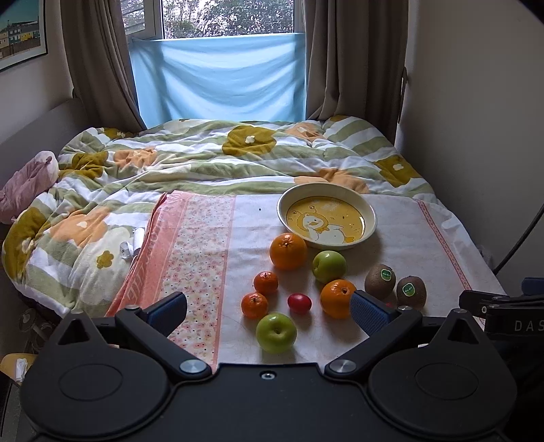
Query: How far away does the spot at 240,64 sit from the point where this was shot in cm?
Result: 133.7
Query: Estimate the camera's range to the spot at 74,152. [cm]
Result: 101.6
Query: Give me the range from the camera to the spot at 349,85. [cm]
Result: 117.2
